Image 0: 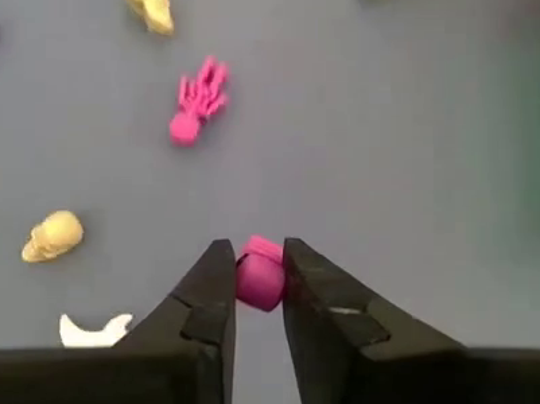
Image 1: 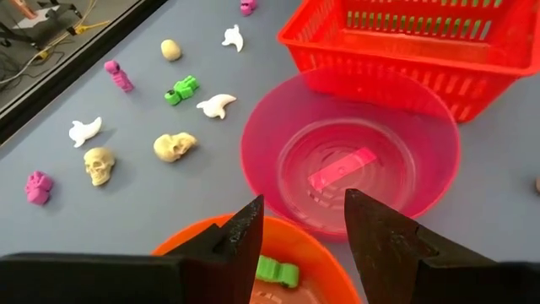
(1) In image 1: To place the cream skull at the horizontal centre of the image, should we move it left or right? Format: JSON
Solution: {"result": "right"}
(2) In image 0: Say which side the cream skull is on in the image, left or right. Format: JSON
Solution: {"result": "left"}
